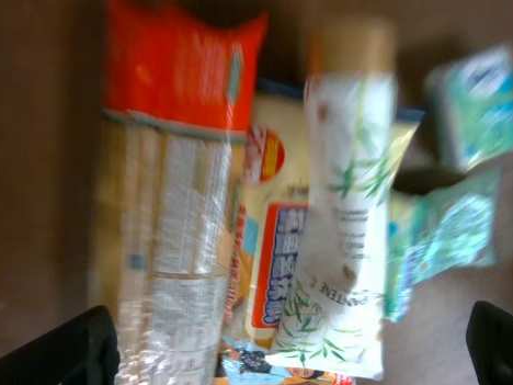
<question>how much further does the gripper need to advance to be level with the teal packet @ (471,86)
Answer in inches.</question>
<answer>6.8</answer>
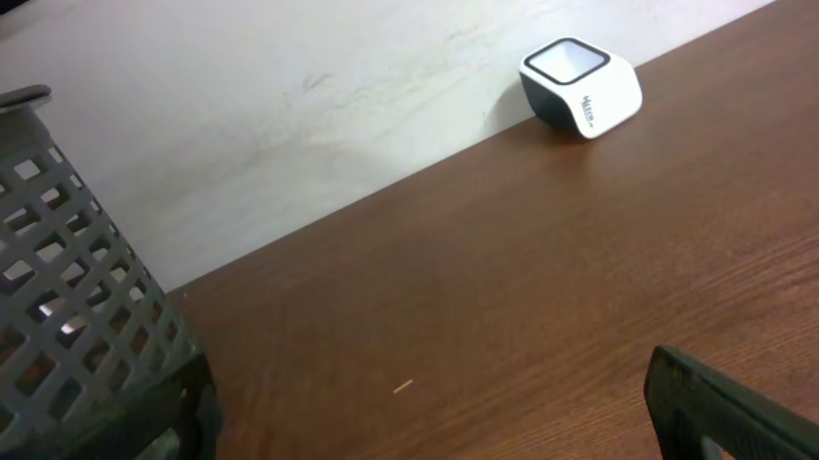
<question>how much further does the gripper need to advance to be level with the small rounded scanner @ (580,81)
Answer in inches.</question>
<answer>16.5</answer>
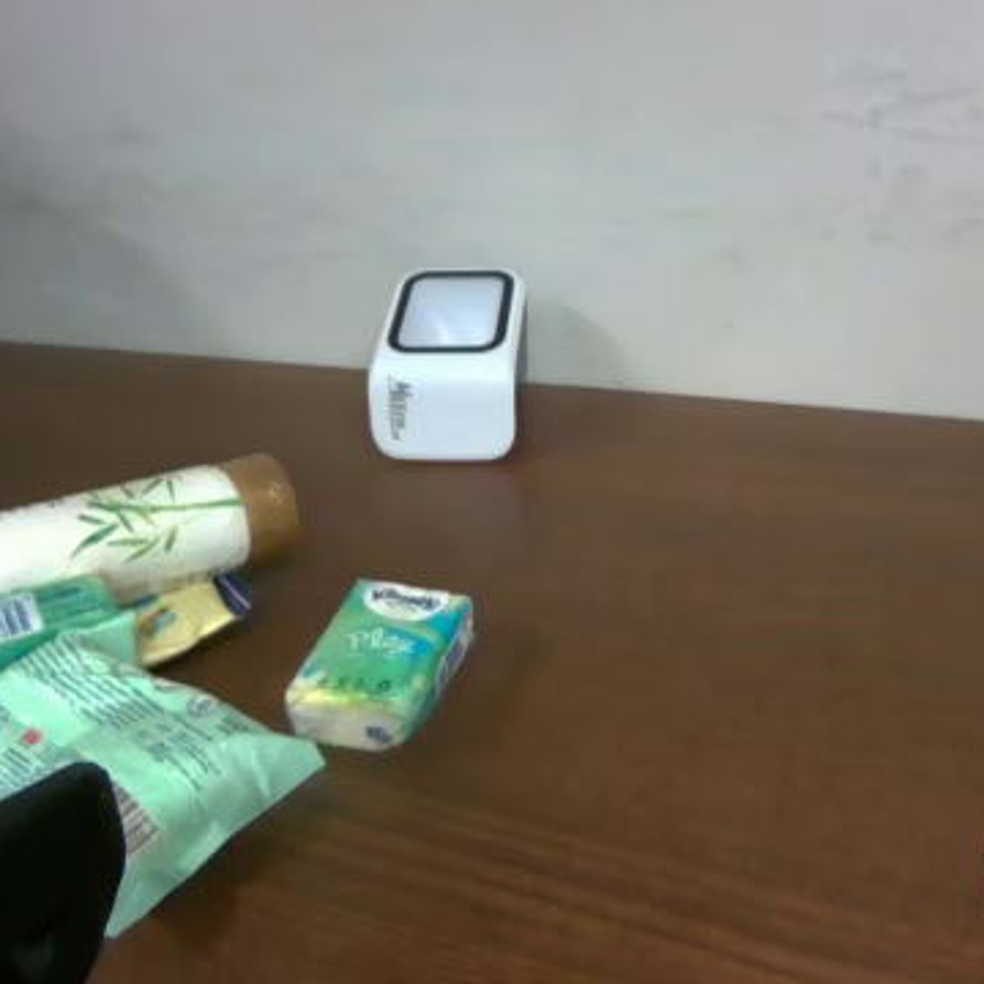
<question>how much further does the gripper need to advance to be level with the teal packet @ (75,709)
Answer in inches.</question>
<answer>6.7</answer>
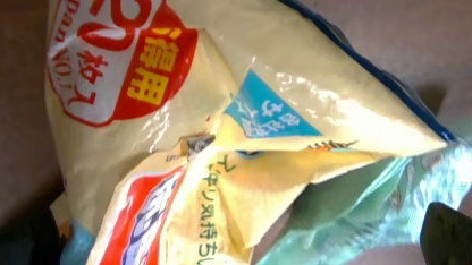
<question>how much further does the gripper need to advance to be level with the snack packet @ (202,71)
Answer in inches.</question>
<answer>0.6</answer>
